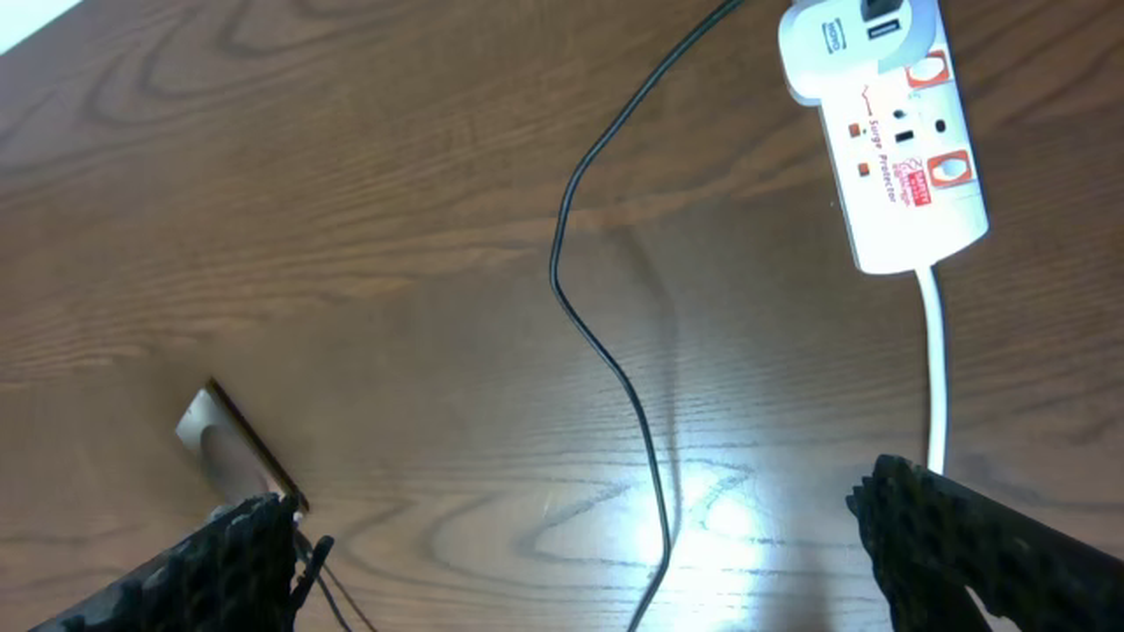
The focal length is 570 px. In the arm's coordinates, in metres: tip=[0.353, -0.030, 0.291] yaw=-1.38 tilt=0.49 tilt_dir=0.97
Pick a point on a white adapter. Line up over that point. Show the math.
White adapter: at (864, 46)
Spot straight below the gripper: (719, 330)
Offset right in the image ≈ 0.071 m
Offset up in the image ≈ 0.150 m
Image right, in the arm's axes = (cos(yaw), sin(yaw)) = (cos(-1.38), sin(-1.38)) = (0.190, -0.982)
Image up, in the arm's axes = (-sin(yaw), cos(yaw)) = (0.982, 0.190)
Move = offset right × image right + offset up × image up = 0.071 × (0.190, -0.982) + 0.150 × (0.982, 0.190) = (0.161, -0.041) m
New position = tip + move = (0.353, -0.030) + (0.161, -0.041) = (0.514, -0.071) m
Length of the move = √(0.161² + (-0.041)²) = 0.166 m
Lined up before the move (within 0.02 m)? 0.166 ≥ 0.02, so no
